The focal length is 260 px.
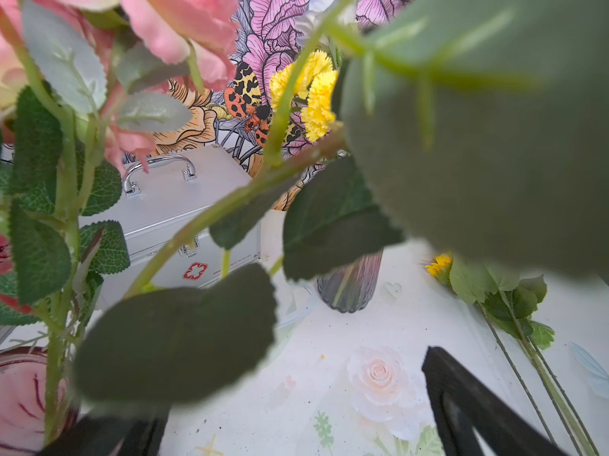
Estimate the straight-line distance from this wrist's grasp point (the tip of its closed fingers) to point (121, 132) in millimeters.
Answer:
112

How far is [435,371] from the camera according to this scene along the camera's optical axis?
0.301ft

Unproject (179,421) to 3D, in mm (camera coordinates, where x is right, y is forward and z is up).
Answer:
(-154, 322, -224)

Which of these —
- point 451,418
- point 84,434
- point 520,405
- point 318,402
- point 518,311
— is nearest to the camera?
point 84,434

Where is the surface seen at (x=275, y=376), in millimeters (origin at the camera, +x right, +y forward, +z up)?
(-42, 372, -198)

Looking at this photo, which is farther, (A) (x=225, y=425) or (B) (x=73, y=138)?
(A) (x=225, y=425)

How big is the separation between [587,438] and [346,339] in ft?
1.140

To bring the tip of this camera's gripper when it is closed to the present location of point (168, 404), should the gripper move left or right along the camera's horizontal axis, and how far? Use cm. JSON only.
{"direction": "left", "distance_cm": 3.8}

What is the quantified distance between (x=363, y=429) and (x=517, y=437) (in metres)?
0.348

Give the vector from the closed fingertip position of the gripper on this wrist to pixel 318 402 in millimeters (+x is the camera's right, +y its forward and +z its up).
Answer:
(20, 260, -175)

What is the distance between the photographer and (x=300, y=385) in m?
0.368

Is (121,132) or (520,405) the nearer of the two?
(121,132)

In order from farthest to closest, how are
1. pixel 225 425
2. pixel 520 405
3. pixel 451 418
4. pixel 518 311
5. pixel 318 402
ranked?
1. pixel 518 311
2. pixel 520 405
3. pixel 318 402
4. pixel 225 425
5. pixel 451 418

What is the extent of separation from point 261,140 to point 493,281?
49.9 cm

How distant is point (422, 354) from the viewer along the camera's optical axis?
421 mm

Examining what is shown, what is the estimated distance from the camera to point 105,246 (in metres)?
0.152

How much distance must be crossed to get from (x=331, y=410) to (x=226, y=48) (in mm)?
396

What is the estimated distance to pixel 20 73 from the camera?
0.269 ft

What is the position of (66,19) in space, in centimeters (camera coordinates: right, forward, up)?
(-7.4, 7.8, 6.1)

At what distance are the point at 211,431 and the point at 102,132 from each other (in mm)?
350

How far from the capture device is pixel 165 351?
0.075 m

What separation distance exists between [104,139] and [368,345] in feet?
1.390

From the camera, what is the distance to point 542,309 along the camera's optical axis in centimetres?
51.7

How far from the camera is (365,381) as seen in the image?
15.05 inches

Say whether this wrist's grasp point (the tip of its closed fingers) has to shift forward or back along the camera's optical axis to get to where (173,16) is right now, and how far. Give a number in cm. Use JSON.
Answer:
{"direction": "back", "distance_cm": 2.1}

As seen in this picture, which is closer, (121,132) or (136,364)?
(136,364)

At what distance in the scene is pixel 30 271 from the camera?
0.283 ft
